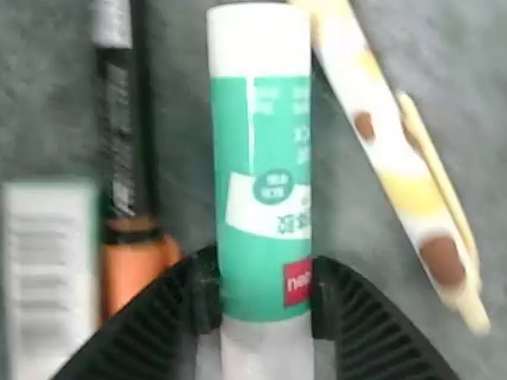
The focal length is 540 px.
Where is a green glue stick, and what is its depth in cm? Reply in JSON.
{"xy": [260, 170], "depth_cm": 10.0}
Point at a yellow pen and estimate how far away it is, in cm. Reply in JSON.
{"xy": [364, 123], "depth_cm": 11.4}
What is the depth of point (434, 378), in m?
0.09
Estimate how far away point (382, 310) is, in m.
0.10
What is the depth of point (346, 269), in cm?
11.6
